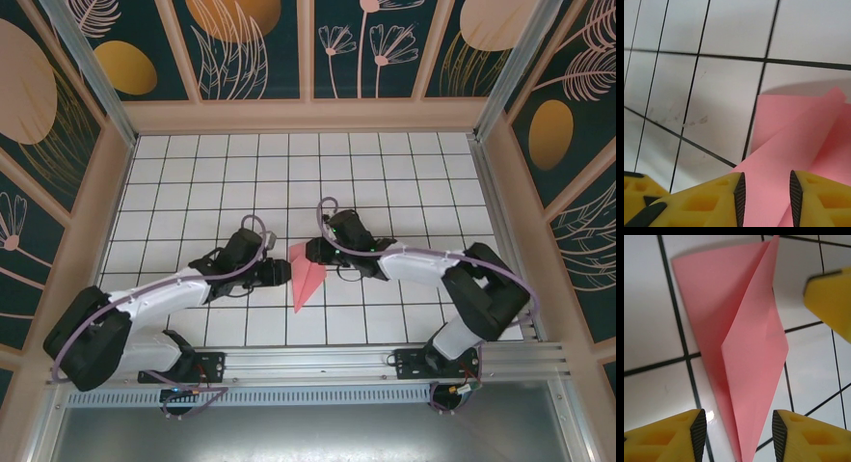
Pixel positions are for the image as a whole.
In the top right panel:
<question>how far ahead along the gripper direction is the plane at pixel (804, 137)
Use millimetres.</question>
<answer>About 53 millimetres</answer>
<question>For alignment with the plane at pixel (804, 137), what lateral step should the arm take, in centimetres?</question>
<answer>Right 2.8 centimetres</answer>
